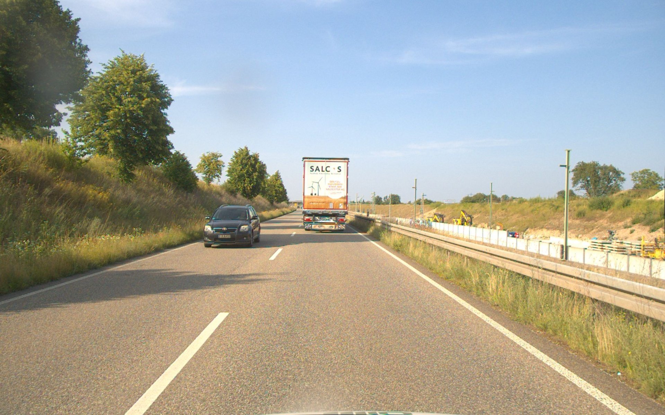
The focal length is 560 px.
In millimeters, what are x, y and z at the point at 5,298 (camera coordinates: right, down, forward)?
(-5626, 1518, 9452)

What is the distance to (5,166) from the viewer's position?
2023cm

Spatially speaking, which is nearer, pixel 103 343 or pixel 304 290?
pixel 103 343

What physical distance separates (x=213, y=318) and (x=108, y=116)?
27301 mm

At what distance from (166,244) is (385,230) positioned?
31.7 ft

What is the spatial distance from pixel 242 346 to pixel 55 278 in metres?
6.98

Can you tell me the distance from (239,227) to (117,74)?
1719 centimetres

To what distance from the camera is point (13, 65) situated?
18.6 meters

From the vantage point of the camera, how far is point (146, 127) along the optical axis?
33.1 metres

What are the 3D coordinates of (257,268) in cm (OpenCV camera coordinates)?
(-194, 150, 1359)

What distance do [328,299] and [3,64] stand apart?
1570 cm

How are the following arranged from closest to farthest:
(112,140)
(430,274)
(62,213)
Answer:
(430,274) → (62,213) → (112,140)

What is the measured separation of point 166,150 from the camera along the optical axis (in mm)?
33536

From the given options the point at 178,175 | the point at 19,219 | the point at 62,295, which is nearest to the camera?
the point at 62,295

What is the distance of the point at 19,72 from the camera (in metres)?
18.6

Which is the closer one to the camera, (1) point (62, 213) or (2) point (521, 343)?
(2) point (521, 343)

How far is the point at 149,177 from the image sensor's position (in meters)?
42.4

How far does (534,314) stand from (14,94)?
18.7 m

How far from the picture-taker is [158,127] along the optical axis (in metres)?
33.4

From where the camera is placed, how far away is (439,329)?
710 cm

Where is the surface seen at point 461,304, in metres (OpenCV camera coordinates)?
(1.98, 1.54, 8.97)

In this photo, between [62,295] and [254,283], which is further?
[254,283]

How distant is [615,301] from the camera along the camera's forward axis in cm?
632
